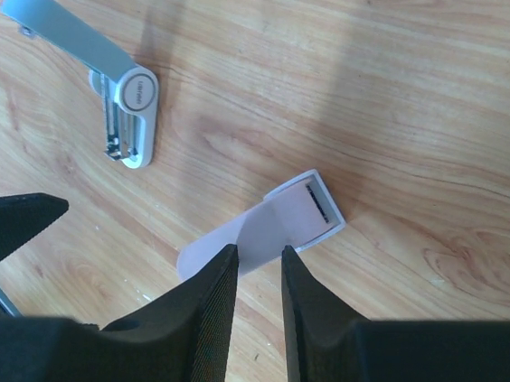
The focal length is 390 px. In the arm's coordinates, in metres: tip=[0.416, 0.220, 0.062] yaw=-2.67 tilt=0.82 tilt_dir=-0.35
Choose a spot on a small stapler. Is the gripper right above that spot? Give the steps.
Small stapler: pixel (124, 82)
Spot straight below the gripper: (263, 249)
Offset right in the picture: about -0.100 m
Offset up in the picture: about 0.062 m
Picture right, in the arm's axes = (cos(yaw), sin(yaw)) = (cos(-2.67), sin(-2.67)) = (-0.891, -0.454)
Picture up, in the arm's axes = (-sin(yaw), cos(yaw)) = (0.454, -0.891)
Move = offset right * picture right + offset up * picture up = -0.100 * (-0.891, -0.454) + 0.062 * (0.454, -0.891) = (0.117, -0.010) m
Goal = tip + move = (0.416, 0.220) + (0.117, -0.010) = (0.533, 0.210) m
Distance to move = sqrt(0.117^2 + (-0.010)^2) = 0.117 m
Lined up (within 0.02 m)? 0.117 >= 0.02, so no
